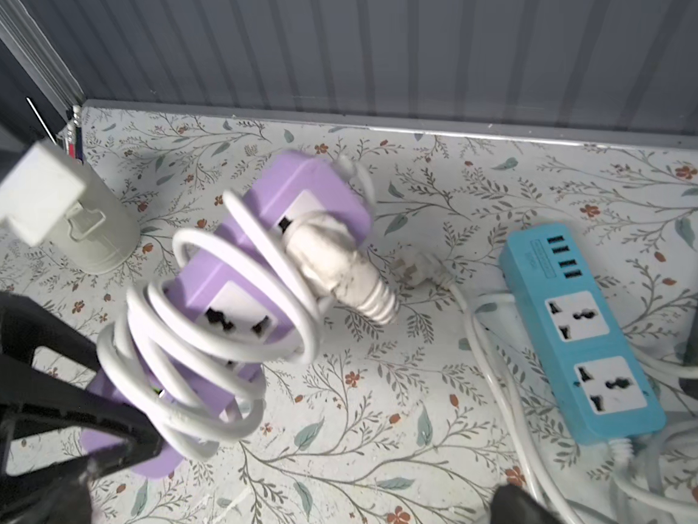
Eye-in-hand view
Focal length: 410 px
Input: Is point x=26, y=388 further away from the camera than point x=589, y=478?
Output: Nope
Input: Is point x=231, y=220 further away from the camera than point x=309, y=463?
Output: Nope
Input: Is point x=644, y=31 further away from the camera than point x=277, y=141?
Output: Nope
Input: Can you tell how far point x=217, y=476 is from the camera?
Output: 0.34 m
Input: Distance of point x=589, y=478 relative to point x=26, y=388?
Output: 0.35 m
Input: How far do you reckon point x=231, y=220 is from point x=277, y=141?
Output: 0.41 m
